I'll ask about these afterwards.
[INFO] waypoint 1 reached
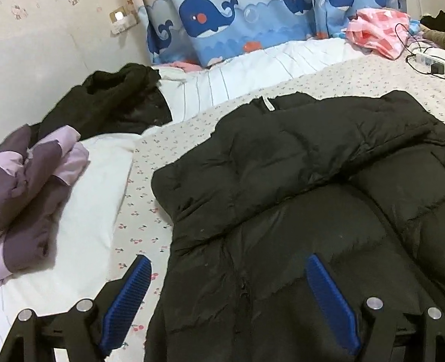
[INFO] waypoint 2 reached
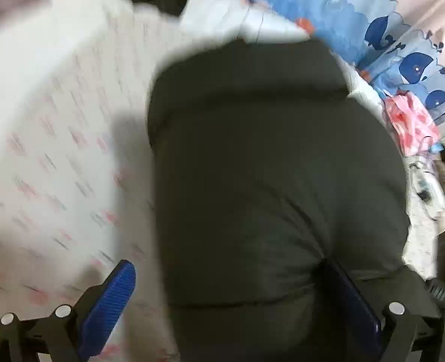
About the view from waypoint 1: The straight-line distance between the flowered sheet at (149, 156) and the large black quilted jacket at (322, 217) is 472mm.
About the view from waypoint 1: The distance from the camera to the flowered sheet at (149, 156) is 574mm.
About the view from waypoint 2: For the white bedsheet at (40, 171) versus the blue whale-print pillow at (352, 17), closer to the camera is the white bedsheet.
